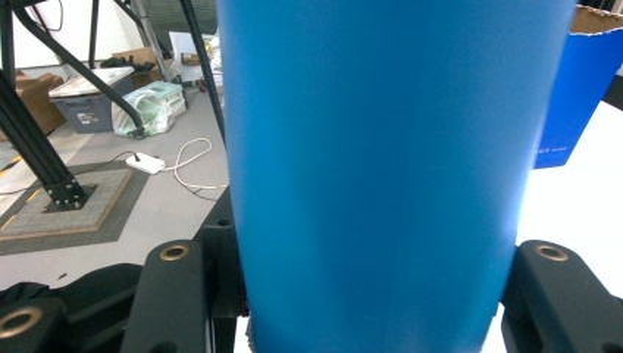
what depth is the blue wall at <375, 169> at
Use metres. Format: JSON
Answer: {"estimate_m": 0.05}
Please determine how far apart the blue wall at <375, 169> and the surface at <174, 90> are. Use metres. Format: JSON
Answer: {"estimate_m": 2.83}
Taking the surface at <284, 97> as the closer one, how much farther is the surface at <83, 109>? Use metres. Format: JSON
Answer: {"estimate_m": 2.32}
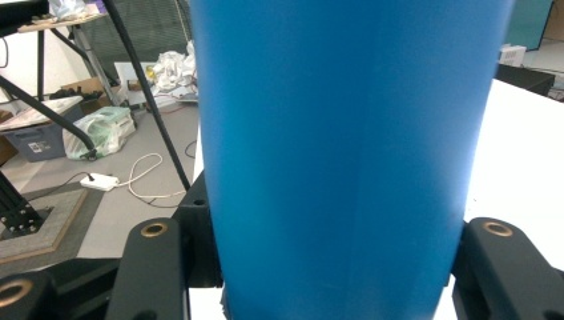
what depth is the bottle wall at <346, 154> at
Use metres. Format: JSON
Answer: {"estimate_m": 0.05}
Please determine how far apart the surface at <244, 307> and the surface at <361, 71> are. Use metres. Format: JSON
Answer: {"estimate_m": 0.06}
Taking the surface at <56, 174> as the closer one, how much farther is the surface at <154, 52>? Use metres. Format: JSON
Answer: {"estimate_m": 1.08}
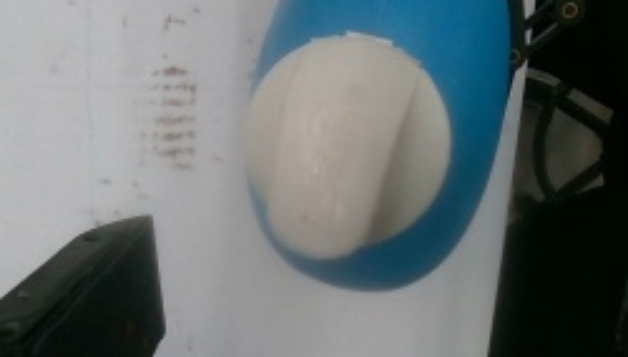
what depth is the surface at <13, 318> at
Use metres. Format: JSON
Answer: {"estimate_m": 0.07}
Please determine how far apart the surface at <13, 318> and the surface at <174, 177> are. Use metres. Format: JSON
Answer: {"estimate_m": 0.34}
